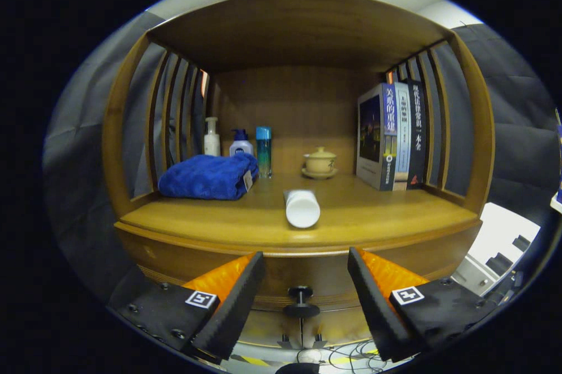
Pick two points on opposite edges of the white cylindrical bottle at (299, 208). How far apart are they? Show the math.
Actual size: about 3.7 cm
Edge pixels: (285, 210), (319, 207)
Size in pixels = sqrt((319 - 285)^2 + (210 - 207)^2) = 34 px
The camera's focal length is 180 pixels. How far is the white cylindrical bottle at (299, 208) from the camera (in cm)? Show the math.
Depth = focal length * actual size / size in pixels = 180 * 3.7 / 34 = 19.6 cm
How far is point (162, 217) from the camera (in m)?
0.206
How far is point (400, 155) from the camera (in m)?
0.330
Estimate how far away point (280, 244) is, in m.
0.173
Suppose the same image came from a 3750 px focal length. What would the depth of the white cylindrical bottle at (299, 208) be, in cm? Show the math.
Depth = focal length * actual size / size in pixels = 3750 * 3.7 / 34 = 408.1 cm
